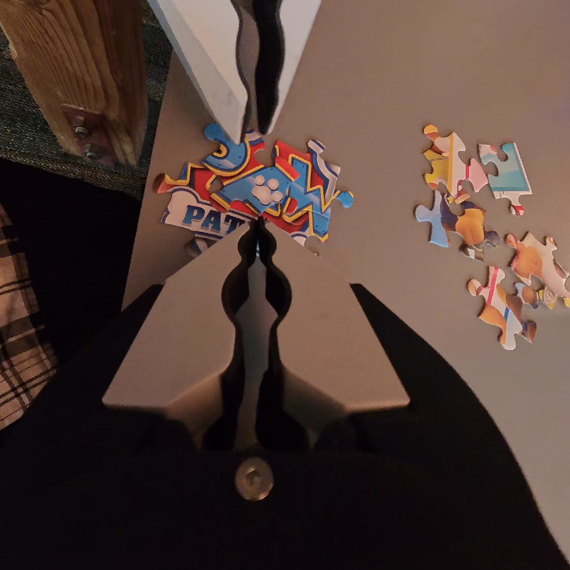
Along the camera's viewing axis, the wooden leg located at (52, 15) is 403 mm out.
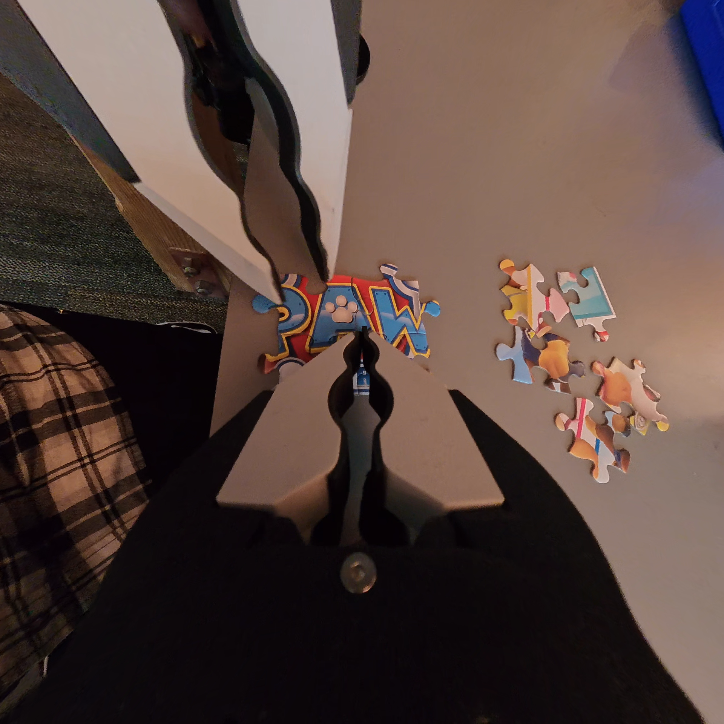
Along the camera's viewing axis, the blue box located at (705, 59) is 287 mm out.
